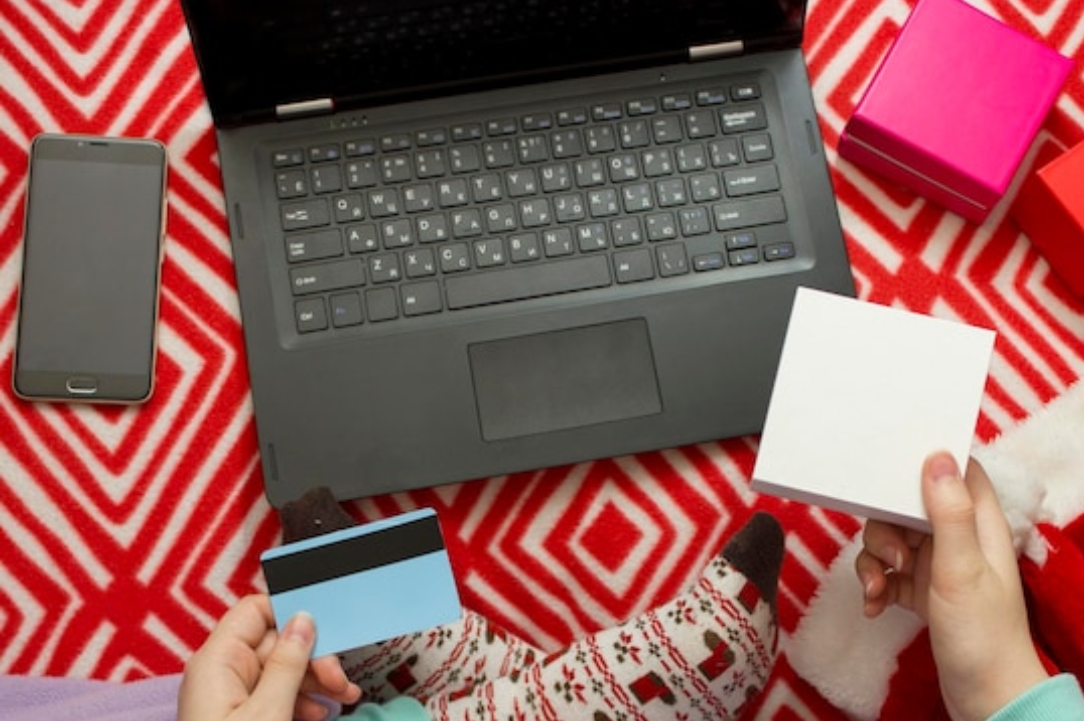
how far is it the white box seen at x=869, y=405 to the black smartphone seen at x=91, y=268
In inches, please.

around 17.0 inches

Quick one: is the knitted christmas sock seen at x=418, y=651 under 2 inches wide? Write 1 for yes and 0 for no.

0

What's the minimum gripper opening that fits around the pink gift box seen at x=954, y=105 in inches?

around 3.6 inches

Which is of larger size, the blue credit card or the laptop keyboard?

the laptop keyboard

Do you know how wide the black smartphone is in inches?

around 2.9 inches

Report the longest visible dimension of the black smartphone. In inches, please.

around 5.6 inches

